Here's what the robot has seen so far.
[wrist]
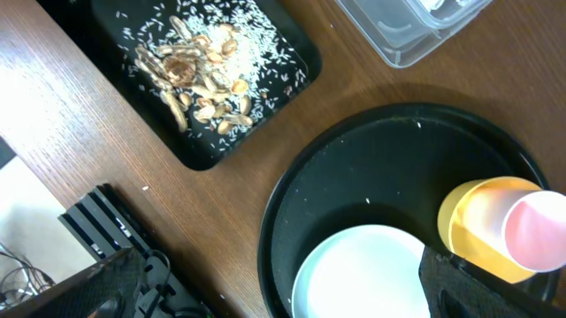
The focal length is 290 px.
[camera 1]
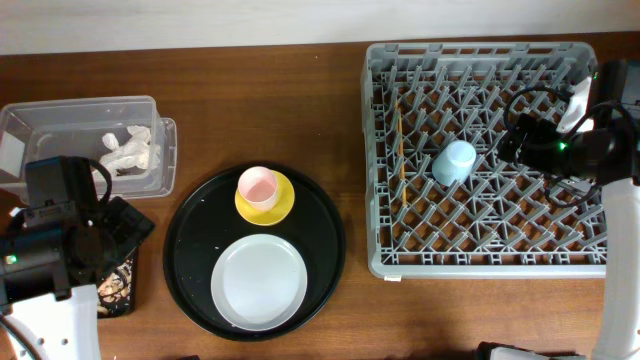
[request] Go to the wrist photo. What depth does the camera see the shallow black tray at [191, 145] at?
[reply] 34 centimetres
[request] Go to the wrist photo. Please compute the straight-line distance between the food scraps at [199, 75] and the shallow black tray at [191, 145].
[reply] 8 centimetres
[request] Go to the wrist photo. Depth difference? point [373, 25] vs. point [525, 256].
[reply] 6 centimetres
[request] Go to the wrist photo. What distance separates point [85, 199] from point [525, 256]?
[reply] 47 centimetres
